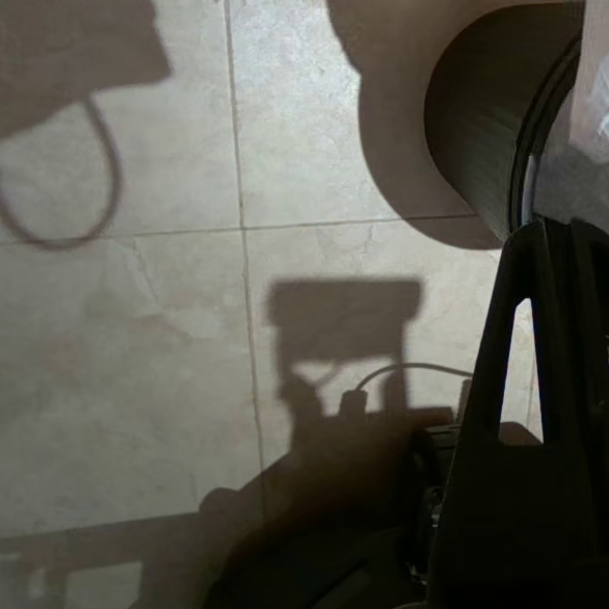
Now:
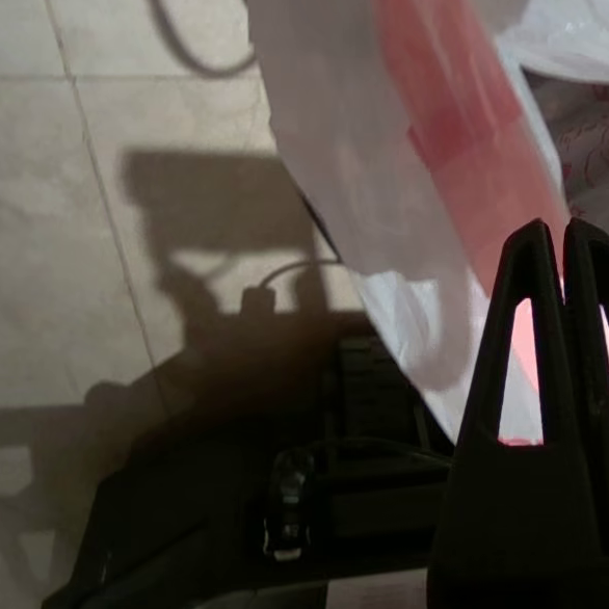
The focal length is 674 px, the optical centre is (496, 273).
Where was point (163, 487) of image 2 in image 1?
[292, 564]
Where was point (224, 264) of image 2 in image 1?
[331, 372]
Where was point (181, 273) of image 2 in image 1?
[298, 382]
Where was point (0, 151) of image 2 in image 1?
[181, 287]
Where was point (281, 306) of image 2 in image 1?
[370, 406]
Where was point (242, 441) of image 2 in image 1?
[347, 523]
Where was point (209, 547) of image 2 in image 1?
[371, 577]
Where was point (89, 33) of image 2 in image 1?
[262, 196]
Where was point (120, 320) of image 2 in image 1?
[243, 427]
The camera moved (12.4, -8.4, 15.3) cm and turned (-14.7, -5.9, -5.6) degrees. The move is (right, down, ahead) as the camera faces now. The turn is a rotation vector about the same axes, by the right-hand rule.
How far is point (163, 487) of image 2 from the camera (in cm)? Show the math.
In image 1: (292, 564)
Lens distortion: small
With the camera's turn undone = (292, 564) rotated by (14.7, 5.9, 5.6) degrees = (360, 355)
Disparity in x = 360 - 163 = 197 px
Pixels from centre = 360 - 496 = -136 px
Depth = (focal length × move right - pixels from centre × move ahead) / disparity = (674 × 12.4 - (-136) × 15.3) / 197 = (8357.6 - (-2080.8)) / 197 = 10438.4 / 197 = 53.0 cm
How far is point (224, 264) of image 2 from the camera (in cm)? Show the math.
In image 1: (331, 372)
Lens distortion: small
With the camera's turn undone = (331, 372) rotated by (14.7, 5.9, 5.6) degrees = (403, 185)
Disparity in x = 403 - 224 = 179 px
Pixels from centre = 403 - 496 = -93 px
Depth = (focal length × move right - pixels from centre × move ahead) / disparity = (674 × 12.4 - (-93) × 15.3) / 179 = (8357.6 - (-1422.9)) / 179 = 9780.5 / 179 = 54.6 cm
